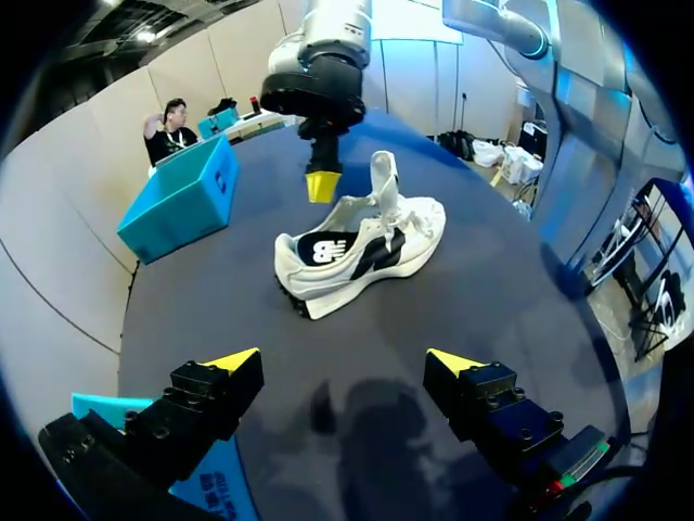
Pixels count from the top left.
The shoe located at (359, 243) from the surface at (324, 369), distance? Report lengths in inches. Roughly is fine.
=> 7
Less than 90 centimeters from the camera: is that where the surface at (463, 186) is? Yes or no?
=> yes
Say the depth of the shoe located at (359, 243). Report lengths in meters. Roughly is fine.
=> 0.27
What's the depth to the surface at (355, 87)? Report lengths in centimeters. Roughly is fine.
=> 20
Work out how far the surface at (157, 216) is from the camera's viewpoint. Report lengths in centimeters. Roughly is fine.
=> 38
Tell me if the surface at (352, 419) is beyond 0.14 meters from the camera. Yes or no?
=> yes
